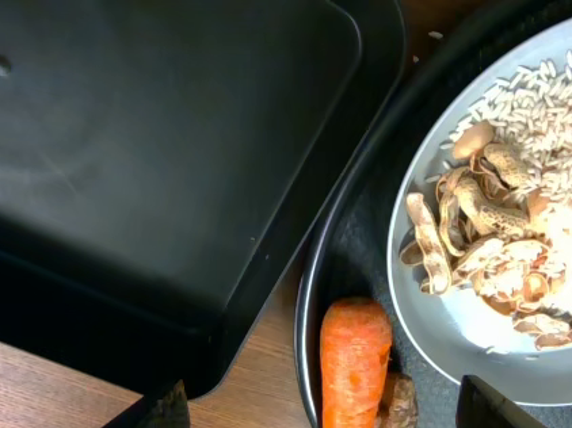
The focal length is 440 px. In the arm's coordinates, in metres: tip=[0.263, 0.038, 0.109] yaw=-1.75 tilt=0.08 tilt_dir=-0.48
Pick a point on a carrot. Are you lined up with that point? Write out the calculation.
Carrot: at (357, 327)
Going straight down, the gripper lands at: (319, 235)
Gap right in the picture ≈ 0.016 m
Gap up in the picture ≈ -0.040 m
Picture right, in the arm's axes = (cos(yaw), sin(yaw)) = (cos(-1.75), sin(-1.75)) = (-0.178, -0.984)
Picture up, in the arm's axes = (-sin(yaw), cos(yaw)) = (0.984, -0.178)
Move = gap right · picture right + gap up · picture up = 0.016 · (-0.178, -0.984) + (-0.040) · (0.984, -0.178) = (-0.042, -0.009) m
New position = tip + move = (0.263, 0.038) + (-0.042, -0.009) = (0.221, 0.029) m
Length of the move = √((-0.042)² + (-0.009)²) = 0.043 m
Lined up (within 0.02 m)? 0.043 ≥ 0.02, so no
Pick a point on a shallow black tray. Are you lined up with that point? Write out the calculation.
Shallow black tray: at (128, 134)
Going straight down, the gripper lands at: (319, 235)
Gap right in the picture ≈ -0.080 m
Gap up in the picture ≈ 0.039 m
Picture right, in the arm's axes = (cos(yaw), sin(yaw)) = (cos(-1.75), sin(-1.75)) = (-0.178, -0.984)
Picture up, in the arm's axes = (-sin(yaw), cos(yaw)) = (0.984, -0.178)
Move = gap right · picture right + gap up · picture up = -0.080 · (-0.178, -0.984) + 0.039 · (0.984, -0.178) = (0.053, 0.072) m
New position = tip + move = (0.263, 0.038) + (0.053, 0.072) = (0.316, 0.110) m
Length of the move = √(0.053² + 0.072²) = 0.089 m
Lined up (within 0.02 m)? 0.089 ≥ 0.02, so no
